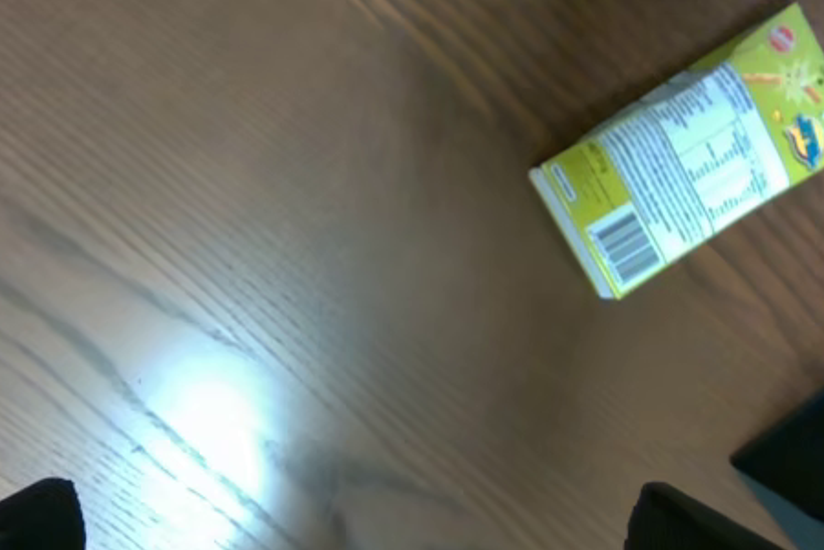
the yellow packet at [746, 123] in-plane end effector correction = Right: 19.4cm, up: 2.4cm.
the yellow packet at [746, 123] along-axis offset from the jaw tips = 22.6cm.
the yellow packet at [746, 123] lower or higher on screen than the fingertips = Higher.
